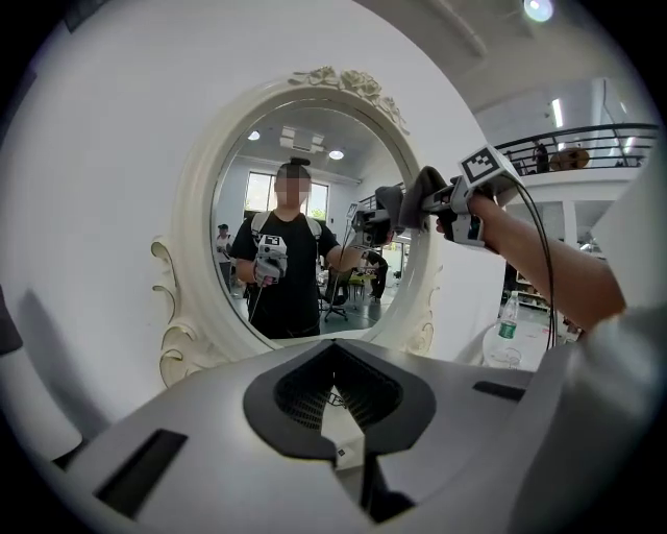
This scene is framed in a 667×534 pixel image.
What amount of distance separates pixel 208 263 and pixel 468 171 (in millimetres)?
410

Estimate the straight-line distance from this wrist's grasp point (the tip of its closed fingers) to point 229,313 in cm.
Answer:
19.6

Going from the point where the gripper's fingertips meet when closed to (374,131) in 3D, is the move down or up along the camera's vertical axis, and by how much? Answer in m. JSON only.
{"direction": "up", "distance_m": 0.396}

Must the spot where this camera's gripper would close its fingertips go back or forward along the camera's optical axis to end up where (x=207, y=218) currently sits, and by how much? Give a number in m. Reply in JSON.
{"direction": "forward", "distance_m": 0.079}

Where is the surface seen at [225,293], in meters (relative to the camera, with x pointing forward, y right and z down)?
(0.221, -0.172, 0.046)

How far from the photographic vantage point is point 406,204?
0.312m

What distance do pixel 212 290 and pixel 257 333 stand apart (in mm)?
119

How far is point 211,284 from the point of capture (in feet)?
0.614

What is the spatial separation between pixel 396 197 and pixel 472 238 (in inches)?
7.92

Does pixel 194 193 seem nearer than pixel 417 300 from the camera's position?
Yes

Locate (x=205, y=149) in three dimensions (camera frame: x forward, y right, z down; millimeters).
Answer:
(159, -184, -167)

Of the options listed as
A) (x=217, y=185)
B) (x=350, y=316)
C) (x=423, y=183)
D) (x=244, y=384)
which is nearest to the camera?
(x=244, y=384)

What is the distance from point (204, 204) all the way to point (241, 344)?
21.4cm

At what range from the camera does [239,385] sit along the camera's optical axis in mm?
51

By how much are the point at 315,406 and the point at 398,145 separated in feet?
1.637

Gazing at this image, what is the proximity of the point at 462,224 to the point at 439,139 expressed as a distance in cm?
40.2

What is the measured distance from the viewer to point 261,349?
230 mm

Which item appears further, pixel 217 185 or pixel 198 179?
pixel 217 185

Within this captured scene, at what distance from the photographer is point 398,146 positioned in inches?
12.95

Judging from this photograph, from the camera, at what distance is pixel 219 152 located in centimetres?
17.1

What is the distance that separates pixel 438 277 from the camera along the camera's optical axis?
1.274ft

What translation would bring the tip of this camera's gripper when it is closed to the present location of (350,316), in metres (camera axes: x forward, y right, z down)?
(3.331, 0.389, 1.111)

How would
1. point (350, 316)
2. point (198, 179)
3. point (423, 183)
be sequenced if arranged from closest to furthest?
point (198, 179) < point (423, 183) < point (350, 316)

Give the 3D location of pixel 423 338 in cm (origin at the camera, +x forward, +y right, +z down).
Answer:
(39.1, 25.9, 21.1)

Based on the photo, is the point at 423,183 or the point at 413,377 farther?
the point at 423,183

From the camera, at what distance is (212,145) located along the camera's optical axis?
16.2 cm

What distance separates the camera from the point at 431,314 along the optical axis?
0.408m
